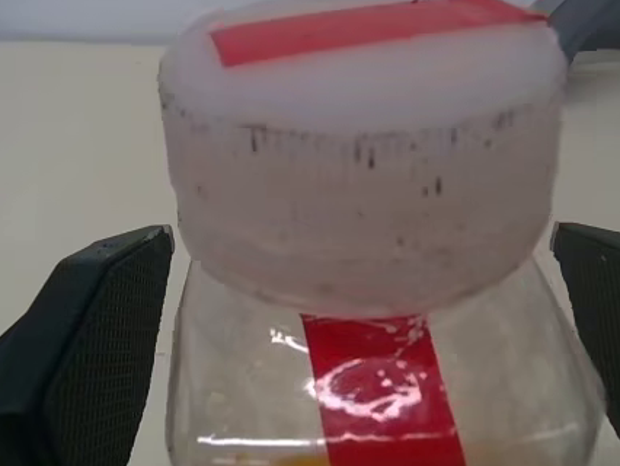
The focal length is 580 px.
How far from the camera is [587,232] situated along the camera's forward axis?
0.09m

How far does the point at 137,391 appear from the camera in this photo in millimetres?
84

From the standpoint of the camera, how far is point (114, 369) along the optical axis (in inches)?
2.96

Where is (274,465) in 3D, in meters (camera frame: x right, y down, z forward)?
(-0.006, 0.037, 0.094)

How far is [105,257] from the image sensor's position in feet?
0.26

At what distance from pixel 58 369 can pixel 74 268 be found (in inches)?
0.66

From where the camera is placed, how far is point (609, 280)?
8.4cm

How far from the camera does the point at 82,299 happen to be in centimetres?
6.9

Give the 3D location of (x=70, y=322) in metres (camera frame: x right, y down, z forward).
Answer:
(-0.027, 0.010, 0.066)

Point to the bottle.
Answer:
[364, 280]

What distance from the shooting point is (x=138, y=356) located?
0.09m

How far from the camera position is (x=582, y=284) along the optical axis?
0.305ft
